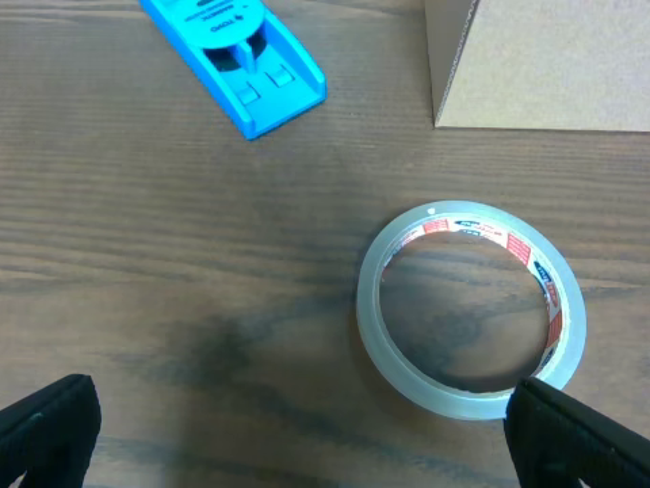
- is point (27,389) closer than 14 centimeters to the camera
- No
- I want to know how far point (605,437) is from the camera.
- Around 7.1 centimeters.
- At what distance from the camera does point (18,372) appear?
- The camera is 18.2 centimeters from point (18,372).
